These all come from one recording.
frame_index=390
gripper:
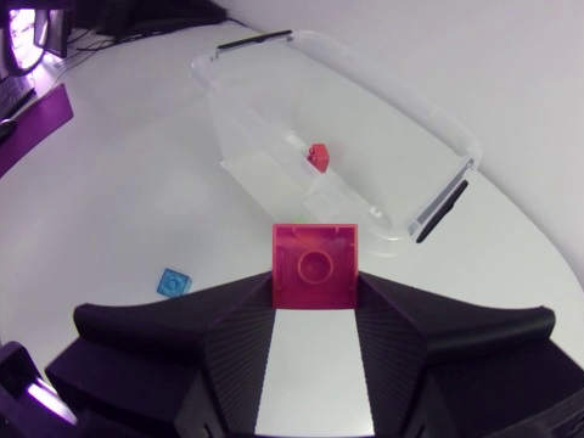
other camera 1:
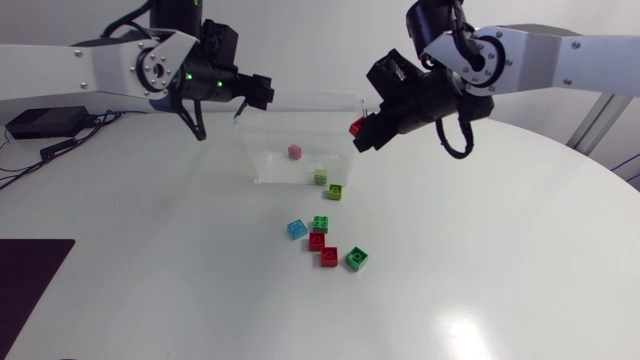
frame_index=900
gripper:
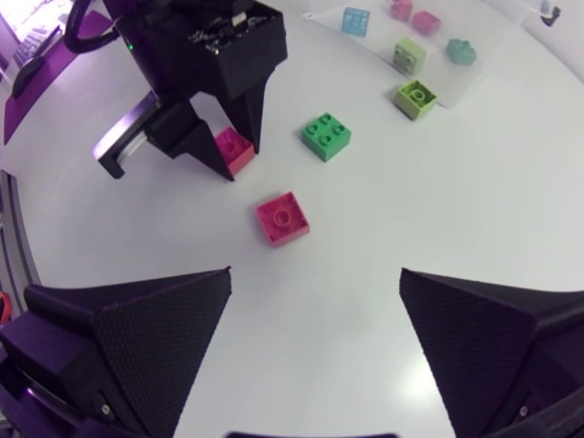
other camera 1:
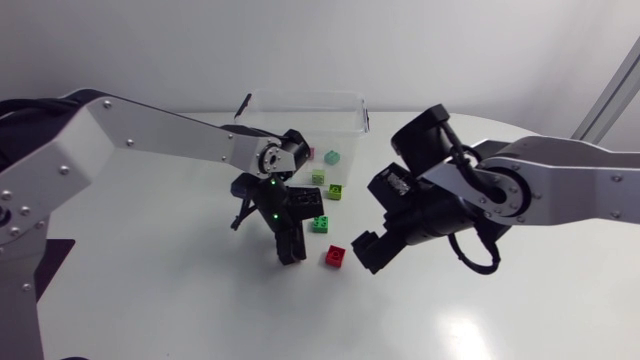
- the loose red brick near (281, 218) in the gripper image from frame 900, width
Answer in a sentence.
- Width-wise, the loose red brick near (281, 218) in the gripper image from frame 900 comes in at 3.5 cm.
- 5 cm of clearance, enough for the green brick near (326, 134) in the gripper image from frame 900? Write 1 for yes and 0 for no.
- 1
